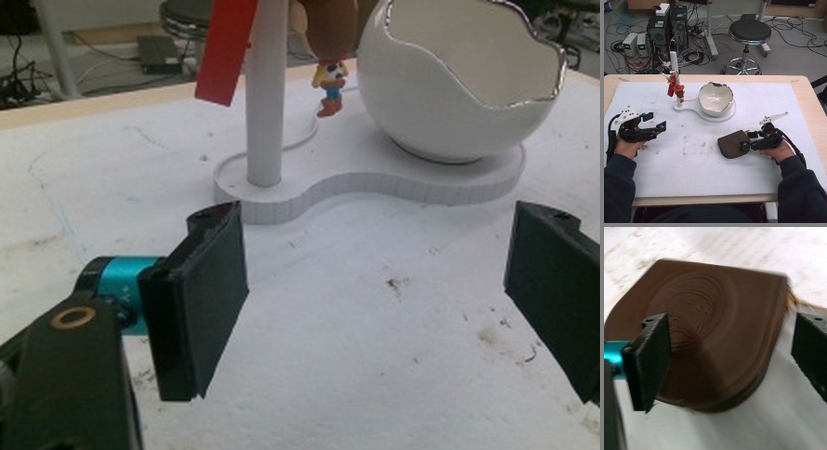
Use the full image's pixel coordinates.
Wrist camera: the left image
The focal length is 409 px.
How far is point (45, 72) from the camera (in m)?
1.647
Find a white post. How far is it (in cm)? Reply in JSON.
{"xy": [265, 104], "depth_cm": 20.9}
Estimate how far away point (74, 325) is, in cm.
6.3
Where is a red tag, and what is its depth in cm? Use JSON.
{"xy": [227, 51], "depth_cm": 16.9}
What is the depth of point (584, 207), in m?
0.293
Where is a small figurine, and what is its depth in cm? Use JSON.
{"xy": [329, 85], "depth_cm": 18.5}
